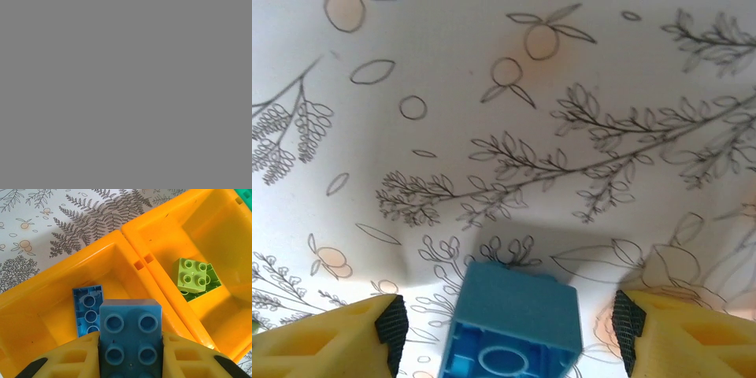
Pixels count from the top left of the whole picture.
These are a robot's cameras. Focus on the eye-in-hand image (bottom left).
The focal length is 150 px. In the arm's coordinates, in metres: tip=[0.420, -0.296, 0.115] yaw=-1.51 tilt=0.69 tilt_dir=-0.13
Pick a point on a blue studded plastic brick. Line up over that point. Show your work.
Blue studded plastic brick: pixel (130, 321)
Spot straight below the gripper: (130, 339)
Gap right in the image ≈ -0.004 m
Gap up in the image ≈ 0.011 m
Image right, in the arm's axes = (cos(yaw), sin(yaw)) = (cos(-1.51), sin(-1.51)) = (0.061, -0.998)
Image up, in the arm's axes = (-sin(yaw), cos(yaw)) = (0.998, 0.061)
Move = gap right × image right + gap up × image up = -0.004 × (0.061, -0.998) + 0.011 × (0.998, 0.061) = (0.011, 0.005) m
Target = tip + move = (0.420, -0.296) + (0.011, 0.005) = (0.431, -0.291) m
Length of the move = √(0.011² + 0.005²) = 0.012 m
Lined up before the move (within 0.02 m)? 0.012 < 0.02, so yes
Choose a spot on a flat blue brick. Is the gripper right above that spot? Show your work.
Flat blue brick: pixel (87, 307)
Spot straight below the gripper: (130, 339)
Gap right in the image ≈ -0.034 m
Gap up in the image ≈ 0.024 m
Image right, in the arm's axes = (cos(yaw), sin(yaw)) = (cos(-1.51), sin(-1.51)) = (0.061, -0.998)
Image up, in the arm's axes = (-sin(yaw), cos(yaw)) = (0.998, 0.061)
Move = gap right × image right + gap up × image up = -0.034 × (0.061, -0.998) + 0.024 × (0.998, 0.061) = (0.022, 0.035) m
Target = tip + move = (0.420, -0.296) + (0.022, 0.035) = (0.442, -0.261) m
Length of the move = √(0.022² + 0.035²) = 0.041 m
Lined up (within 0.02 m)? 0.041 ≥ 0.02, so no
